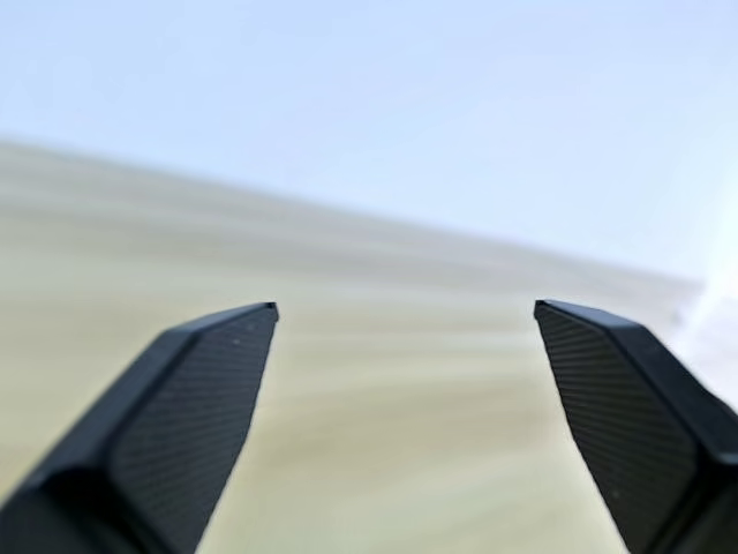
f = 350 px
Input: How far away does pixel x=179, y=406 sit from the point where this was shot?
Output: Looks like 5.8 centimeters.
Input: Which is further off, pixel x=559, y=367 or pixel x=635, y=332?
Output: Pixel x=559, y=367 sits farther back.
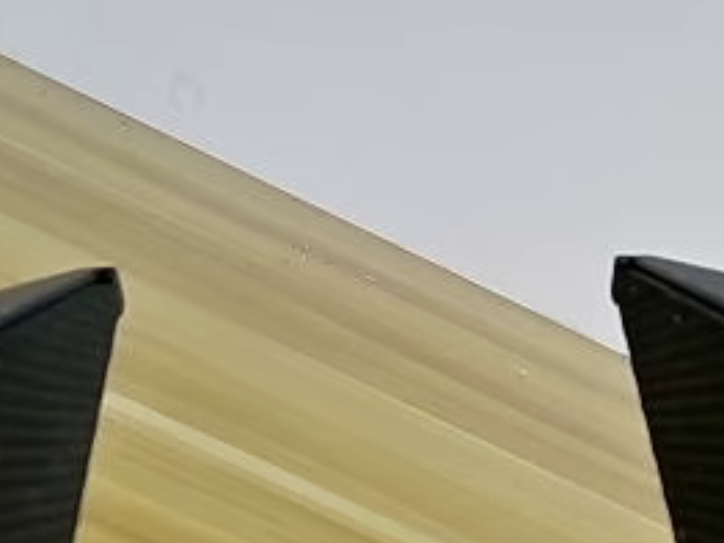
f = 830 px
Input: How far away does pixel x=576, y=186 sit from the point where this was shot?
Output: Looks like 51.1 centimeters.
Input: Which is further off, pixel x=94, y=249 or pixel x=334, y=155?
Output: Pixel x=334, y=155 sits farther back.
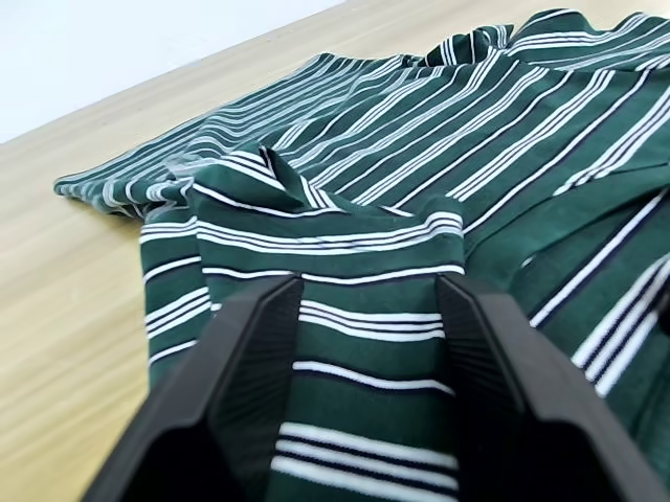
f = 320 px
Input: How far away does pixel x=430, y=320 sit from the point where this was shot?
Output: Looks like 9.6 centimeters.
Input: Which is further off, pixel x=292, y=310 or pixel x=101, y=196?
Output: Pixel x=101, y=196 sits farther back.
